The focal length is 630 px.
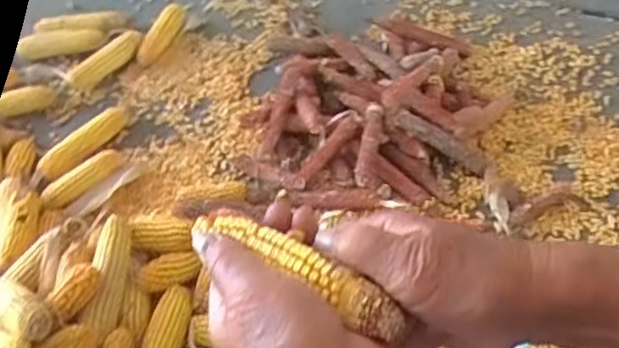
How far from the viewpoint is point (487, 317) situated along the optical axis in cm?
31.2

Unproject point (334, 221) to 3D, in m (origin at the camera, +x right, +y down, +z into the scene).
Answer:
(0.037, 0.070, 0.933)

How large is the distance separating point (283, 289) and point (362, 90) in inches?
29.60

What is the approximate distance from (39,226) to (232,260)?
0.730 meters

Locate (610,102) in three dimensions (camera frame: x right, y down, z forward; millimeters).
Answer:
(505, -120, 1049)

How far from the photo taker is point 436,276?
1.012 ft

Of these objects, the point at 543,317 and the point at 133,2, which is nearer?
the point at 543,317

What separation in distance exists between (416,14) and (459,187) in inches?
16.29

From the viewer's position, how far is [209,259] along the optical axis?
0.347 meters

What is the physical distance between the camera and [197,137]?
3.609 ft

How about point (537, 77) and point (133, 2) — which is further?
point (133, 2)

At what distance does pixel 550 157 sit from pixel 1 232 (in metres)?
0.855

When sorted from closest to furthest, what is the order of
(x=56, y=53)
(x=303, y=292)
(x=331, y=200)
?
1. (x=303, y=292)
2. (x=331, y=200)
3. (x=56, y=53)

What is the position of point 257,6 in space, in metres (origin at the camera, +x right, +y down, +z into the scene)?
(-0.108, -0.347, 1.299)

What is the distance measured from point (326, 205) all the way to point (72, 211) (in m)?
0.407

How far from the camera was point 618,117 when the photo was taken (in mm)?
1032

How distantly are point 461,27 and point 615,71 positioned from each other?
11.17 inches

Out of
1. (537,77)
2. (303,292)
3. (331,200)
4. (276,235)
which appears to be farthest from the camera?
(537,77)

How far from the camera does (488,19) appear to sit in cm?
120.0

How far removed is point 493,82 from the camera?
43.96 inches

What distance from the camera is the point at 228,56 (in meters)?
1.210

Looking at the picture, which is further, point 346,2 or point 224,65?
point 346,2

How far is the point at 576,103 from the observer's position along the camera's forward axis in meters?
1.062
